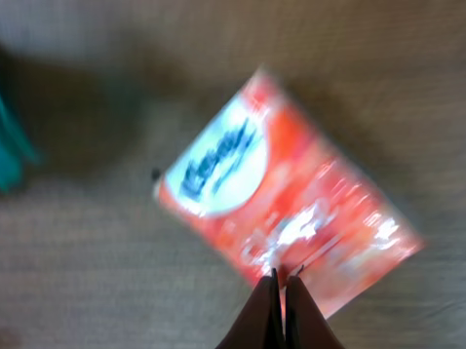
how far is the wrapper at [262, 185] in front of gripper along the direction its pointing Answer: 13 mm.
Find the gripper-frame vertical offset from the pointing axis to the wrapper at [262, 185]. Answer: Up: 29 mm.
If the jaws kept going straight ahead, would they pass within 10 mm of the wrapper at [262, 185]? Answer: No.
